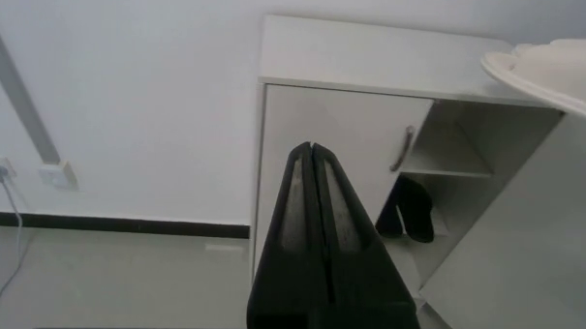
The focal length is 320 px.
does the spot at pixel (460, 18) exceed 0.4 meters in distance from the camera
Yes.
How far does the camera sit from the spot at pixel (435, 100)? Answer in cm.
Roughly 39.4 centimeters.
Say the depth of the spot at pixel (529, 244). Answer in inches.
Roughly 20.9 inches.
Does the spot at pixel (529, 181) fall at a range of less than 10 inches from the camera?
No.
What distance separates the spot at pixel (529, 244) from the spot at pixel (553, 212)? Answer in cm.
Roughly 7.3 centimeters.
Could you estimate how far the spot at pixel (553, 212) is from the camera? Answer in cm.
Roughly 48.8 centimeters.
